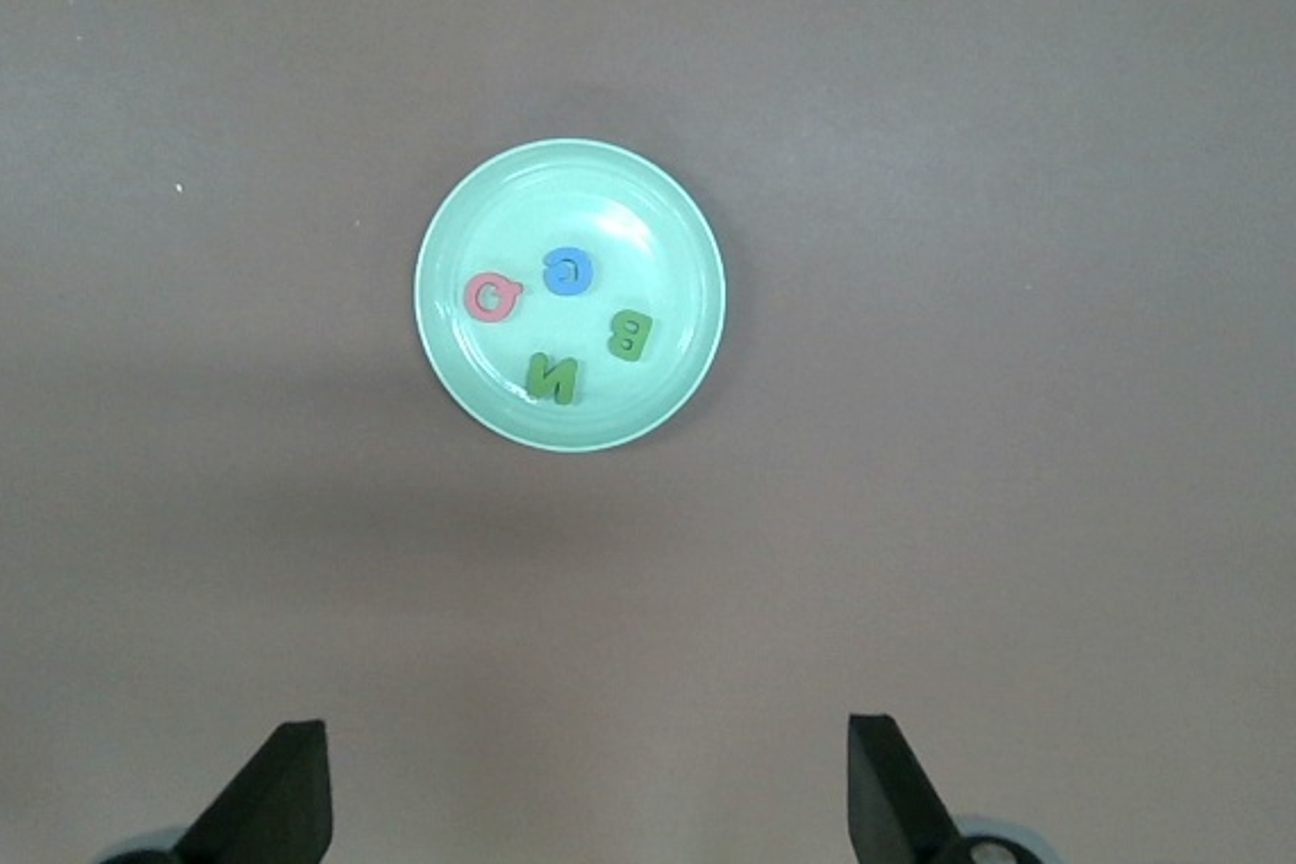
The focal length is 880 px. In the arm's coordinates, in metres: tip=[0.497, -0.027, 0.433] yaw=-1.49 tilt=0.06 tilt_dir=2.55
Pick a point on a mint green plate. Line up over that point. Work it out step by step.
Mint green plate: at (567, 283)
Where the gripper would land: (649, 397)
Error right in the picture ≈ -0.053 m
Error up in the picture ≈ 0.075 m
Picture right, in the arm's axes = (cos(yaw), sin(yaw)) = (cos(-1.49), sin(-1.49)) = (0.081, -0.997)
Picture up, in the arm's axes = (-sin(yaw), cos(yaw)) = (0.997, 0.081)
Move = error right · picture right + error up · picture up = -0.053 · (0.081, -0.997) + 0.075 · (0.997, 0.081) = (0.070, 0.059) m
New position = tip + move = (0.497, -0.027) + (0.070, 0.059) = (0.567, 0.032) m
Distance to move = √(0.070² + 0.059²) = 0.092 m
Lined up already (within 0.02 m)? 0.092 ≥ 0.02, so no
